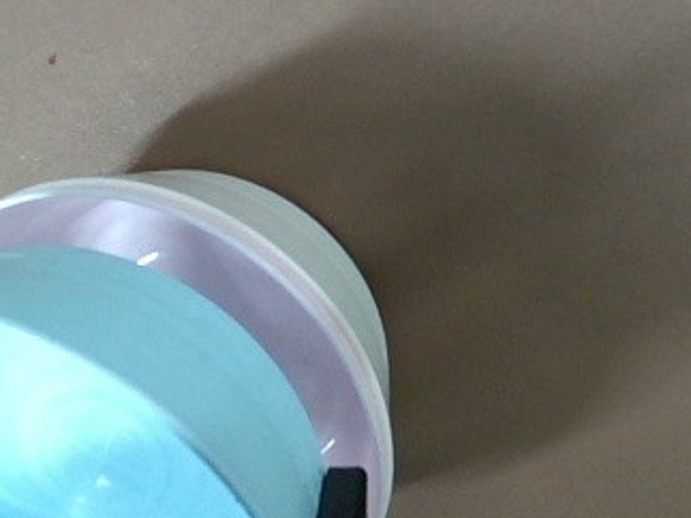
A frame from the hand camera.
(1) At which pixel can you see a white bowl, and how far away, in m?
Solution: column 358, row 320, 0.18 m
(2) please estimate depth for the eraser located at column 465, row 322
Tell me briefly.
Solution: I can't spot any eraser.
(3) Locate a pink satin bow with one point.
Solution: I don't see a pink satin bow.
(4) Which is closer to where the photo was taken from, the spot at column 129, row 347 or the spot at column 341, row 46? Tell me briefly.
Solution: The spot at column 129, row 347, it seems.
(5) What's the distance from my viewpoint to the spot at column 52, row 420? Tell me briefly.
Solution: About 0.17 m.
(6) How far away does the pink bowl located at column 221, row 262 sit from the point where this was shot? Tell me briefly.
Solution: It's 0.17 m away.
